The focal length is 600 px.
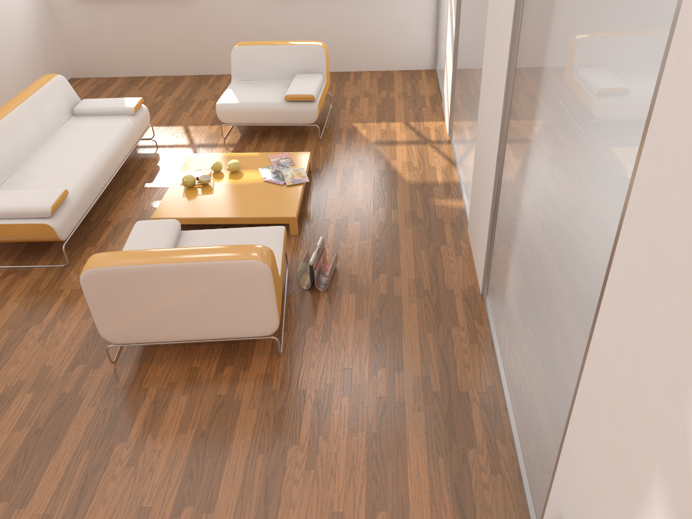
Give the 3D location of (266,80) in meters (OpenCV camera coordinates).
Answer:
(-0.75, -1.69, 5.65)

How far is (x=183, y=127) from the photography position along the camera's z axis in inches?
226

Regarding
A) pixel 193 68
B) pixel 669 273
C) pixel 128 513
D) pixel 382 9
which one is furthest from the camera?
pixel 193 68

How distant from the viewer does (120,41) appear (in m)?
6.81

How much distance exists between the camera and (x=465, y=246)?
3937mm

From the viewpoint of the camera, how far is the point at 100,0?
656cm

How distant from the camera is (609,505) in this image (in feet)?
4.91

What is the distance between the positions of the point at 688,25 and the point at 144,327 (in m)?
2.61

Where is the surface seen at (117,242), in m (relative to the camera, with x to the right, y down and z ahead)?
(-1.58, -0.12, 4.15)

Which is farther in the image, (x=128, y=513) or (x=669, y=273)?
(x=128, y=513)

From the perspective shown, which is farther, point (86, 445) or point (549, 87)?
point (86, 445)

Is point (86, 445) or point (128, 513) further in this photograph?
point (86, 445)

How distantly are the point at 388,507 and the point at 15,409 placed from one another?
1891mm

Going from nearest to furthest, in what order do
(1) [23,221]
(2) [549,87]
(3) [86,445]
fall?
(2) [549,87] → (3) [86,445] → (1) [23,221]

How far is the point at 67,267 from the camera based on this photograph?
3.92 m

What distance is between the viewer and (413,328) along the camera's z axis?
3.31 meters

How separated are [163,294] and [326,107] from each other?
364 centimetres

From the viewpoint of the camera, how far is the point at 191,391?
3004 millimetres

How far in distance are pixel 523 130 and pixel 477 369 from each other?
1.23 m

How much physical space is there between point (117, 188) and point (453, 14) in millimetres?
3073

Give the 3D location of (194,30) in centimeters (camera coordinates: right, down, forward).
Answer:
(-169, -256, 669)

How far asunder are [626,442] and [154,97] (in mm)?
6125

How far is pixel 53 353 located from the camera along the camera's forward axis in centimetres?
327
